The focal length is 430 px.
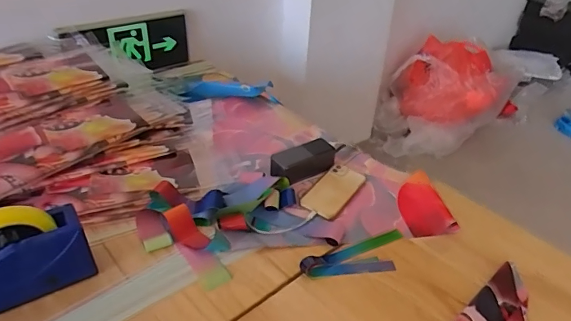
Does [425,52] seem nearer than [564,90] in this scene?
Yes

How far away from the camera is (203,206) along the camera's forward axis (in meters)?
0.77

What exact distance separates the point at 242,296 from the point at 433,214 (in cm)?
37.5

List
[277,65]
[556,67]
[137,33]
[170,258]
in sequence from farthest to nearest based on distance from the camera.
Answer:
[556,67] → [277,65] → [137,33] → [170,258]

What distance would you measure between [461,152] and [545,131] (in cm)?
60.2

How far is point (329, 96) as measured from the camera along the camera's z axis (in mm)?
1768

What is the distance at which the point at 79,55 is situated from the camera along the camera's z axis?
917 mm

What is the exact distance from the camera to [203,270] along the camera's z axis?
2.188ft

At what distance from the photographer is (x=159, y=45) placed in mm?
1166

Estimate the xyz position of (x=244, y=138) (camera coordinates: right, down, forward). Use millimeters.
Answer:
(-87, -47, 946)

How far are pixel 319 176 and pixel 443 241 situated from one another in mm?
261

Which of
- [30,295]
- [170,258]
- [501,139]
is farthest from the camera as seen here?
[501,139]

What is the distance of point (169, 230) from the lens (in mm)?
712

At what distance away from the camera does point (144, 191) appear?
76.8cm

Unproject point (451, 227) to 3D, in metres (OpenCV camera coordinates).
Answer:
(0.294, 0.118, 0.754)

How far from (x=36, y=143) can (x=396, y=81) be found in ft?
4.86

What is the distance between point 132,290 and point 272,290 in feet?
0.66

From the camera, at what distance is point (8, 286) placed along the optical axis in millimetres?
581

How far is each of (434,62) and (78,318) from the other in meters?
1.66

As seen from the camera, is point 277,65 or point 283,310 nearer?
point 283,310

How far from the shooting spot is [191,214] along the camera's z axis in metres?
0.74

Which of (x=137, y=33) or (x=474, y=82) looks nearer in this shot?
(x=137, y=33)

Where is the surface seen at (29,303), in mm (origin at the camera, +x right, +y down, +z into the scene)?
(-346, 195, 605)
